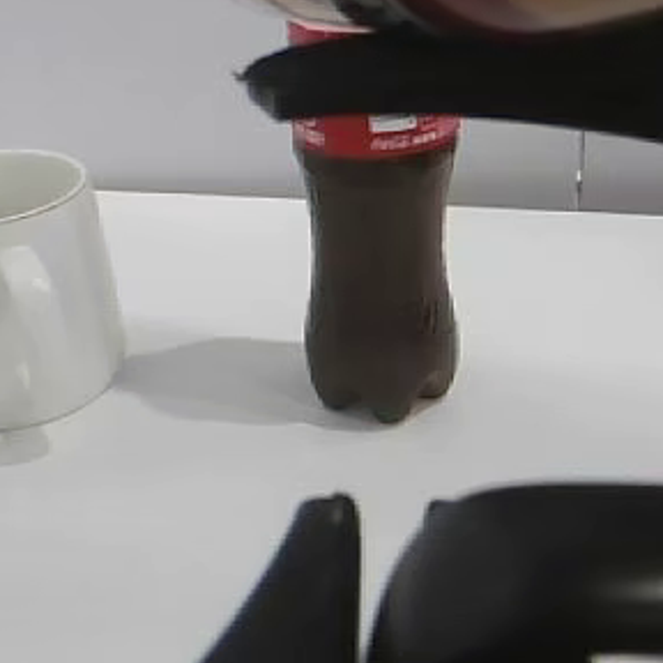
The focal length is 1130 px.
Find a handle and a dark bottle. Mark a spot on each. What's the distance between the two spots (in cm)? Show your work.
Handle: pixel (516, 581), depth ≈ 7.4 cm
Dark bottle: pixel (378, 325), depth ≈ 42.7 cm
Difference in the image plane ≈ 0.4 cm
Depth difference = 42.7 - 7.4 = 35.3 cm
Straight-line distance = sqrt(difference in the image plane^2 + depth difference^2) = sqrt(0.4^2 + 35.3^2) = 35.3 cm
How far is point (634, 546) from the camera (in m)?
0.07
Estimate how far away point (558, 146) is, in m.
0.65
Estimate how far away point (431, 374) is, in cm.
44.3
